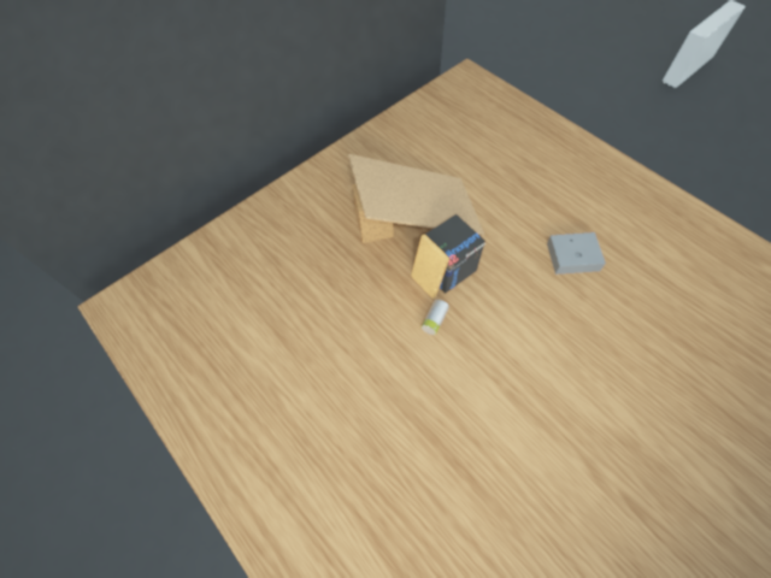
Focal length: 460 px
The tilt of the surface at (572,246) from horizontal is 1 deg.
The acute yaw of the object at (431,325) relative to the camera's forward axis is 29 deg.
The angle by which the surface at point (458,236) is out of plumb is 90 deg.
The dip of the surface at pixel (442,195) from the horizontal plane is 29 deg.
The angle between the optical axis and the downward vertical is 29 deg.
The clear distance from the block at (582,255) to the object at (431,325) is 7.7 inches.
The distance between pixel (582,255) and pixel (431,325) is 11.1 inches.
